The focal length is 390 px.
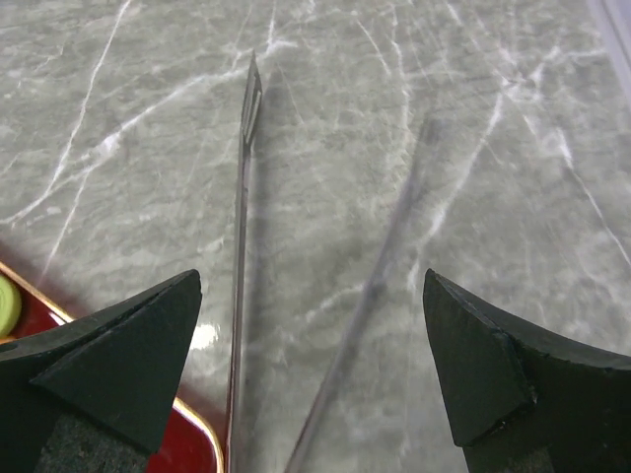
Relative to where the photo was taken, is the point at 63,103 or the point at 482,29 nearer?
the point at 63,103

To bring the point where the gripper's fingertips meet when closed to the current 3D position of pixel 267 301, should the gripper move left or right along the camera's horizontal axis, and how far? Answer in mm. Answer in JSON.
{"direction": "left", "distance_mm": 27}

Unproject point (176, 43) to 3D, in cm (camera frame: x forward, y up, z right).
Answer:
(28.7, 14.2, -10.9)

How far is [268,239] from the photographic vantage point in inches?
9.43

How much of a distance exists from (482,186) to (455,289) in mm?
157

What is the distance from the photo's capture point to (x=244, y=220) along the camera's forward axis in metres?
0.24

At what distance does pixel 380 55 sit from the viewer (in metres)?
0.29

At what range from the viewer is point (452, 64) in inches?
11.33

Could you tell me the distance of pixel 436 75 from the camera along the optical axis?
0.28m

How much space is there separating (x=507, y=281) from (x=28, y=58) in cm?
36.5

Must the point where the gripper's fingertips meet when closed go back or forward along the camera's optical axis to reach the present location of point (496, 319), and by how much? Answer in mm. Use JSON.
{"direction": "back", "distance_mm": 54}

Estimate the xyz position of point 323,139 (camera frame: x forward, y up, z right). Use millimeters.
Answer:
(264, 65, 1)

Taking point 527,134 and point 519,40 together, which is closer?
point 527,134

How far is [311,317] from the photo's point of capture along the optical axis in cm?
22.5

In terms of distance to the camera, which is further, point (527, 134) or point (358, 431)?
point (527, 134)

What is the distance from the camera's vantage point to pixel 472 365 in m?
0.10

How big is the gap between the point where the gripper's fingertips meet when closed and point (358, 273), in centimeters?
8.9

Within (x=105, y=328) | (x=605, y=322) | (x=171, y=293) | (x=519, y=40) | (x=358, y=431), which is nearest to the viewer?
(x=105, y=328)

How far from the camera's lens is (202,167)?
10.02 inches

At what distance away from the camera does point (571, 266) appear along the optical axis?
0.786 ft

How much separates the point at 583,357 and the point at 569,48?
31.6 cm

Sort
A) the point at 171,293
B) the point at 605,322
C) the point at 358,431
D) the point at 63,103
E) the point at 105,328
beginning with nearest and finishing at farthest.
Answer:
1. the point at 105,328
2. the point at 171,293
3. the point at 358,431
4. the point at 605,322
5. the point at 63,103

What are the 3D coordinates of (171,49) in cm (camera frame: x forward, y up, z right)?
(28.5, 13.7, -11.3)

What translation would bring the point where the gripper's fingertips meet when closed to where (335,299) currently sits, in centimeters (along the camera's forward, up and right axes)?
(8.0, -2.0, 1.3)

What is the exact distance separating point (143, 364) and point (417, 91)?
0.826ft

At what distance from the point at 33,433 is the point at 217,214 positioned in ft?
0.60

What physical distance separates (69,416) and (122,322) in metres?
0.02
